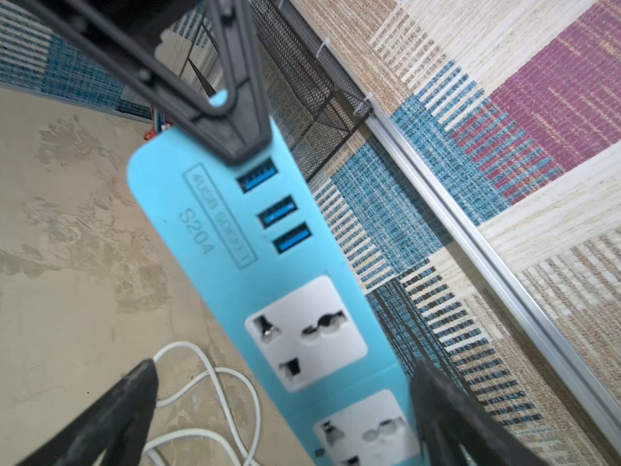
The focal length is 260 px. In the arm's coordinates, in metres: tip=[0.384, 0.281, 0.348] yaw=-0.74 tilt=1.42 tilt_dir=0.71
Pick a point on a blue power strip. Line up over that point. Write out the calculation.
Blue power strip: pixel (239, 224)
Where the gripper would land: (287, 380)
Error right in the image ≈ -0.045 m
Error up in the image ≈ 0.018 m
Image right, in the arm's axes = (cos(yaw), sin(yaw)) = (cos(-0.74), sin(-0.74)) = (0.738, -0.674)
Image up, in the arm's axes = (-sin(yaw), cos(yaw)) = (0.674, 0.738)
Move = error right × image right + error up × image up = -0.045 × (0.738, -0.674) + 0.018 × (0.674, 0.738) = (-0.021, 0.044) m
Target = tip + move = (0.384, 0.281) + (-0.021, 0.044) = (0.363, 0.325) m
Distance to move = √((-0.021)² + 0.044²) = 0.049 m
Lined up before moving (within 0.02 m)? 0.049 ≥ 0.02, so no
